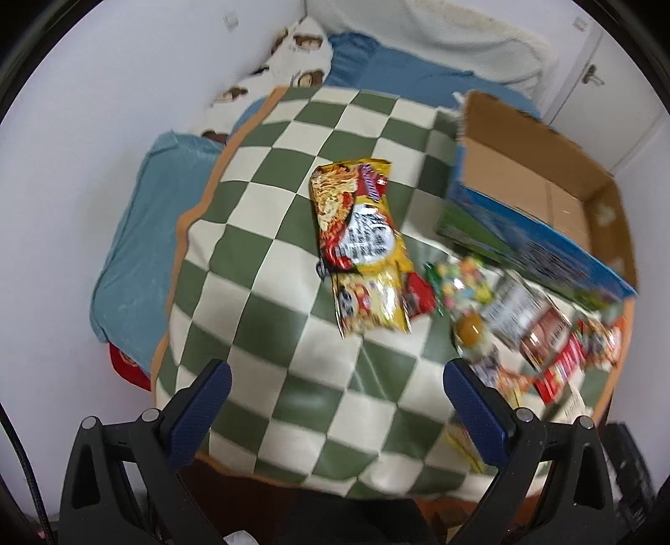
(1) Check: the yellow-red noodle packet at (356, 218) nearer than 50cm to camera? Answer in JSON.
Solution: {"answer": true}
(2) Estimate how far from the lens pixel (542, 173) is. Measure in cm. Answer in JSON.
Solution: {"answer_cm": 33.3}
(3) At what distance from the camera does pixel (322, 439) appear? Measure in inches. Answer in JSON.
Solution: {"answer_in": 11.6}
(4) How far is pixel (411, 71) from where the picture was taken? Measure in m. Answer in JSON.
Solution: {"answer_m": 0.993}
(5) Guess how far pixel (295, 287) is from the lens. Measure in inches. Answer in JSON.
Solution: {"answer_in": 12.9}
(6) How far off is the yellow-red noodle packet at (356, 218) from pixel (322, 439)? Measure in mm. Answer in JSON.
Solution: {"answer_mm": 288}
